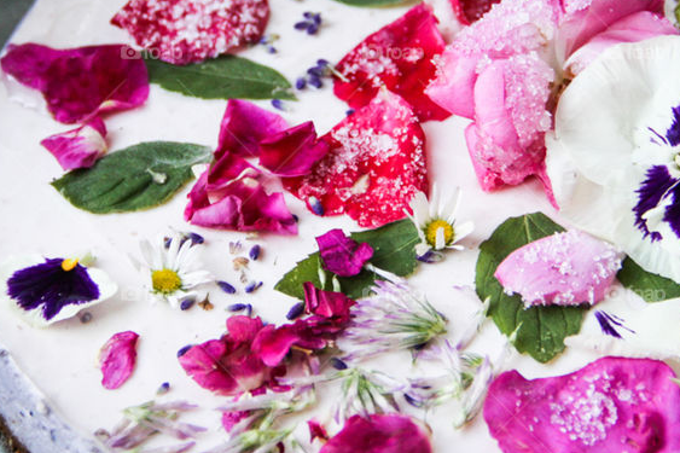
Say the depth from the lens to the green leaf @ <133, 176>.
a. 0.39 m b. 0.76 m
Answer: a
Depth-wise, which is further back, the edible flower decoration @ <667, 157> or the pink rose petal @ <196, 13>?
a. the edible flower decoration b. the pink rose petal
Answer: b
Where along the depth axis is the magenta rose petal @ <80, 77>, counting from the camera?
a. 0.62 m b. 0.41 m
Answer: b
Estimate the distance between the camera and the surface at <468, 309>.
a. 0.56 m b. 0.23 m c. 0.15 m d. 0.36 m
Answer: d
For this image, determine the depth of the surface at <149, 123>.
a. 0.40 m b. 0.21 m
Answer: a
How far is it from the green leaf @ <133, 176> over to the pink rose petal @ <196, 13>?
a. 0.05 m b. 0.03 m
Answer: a
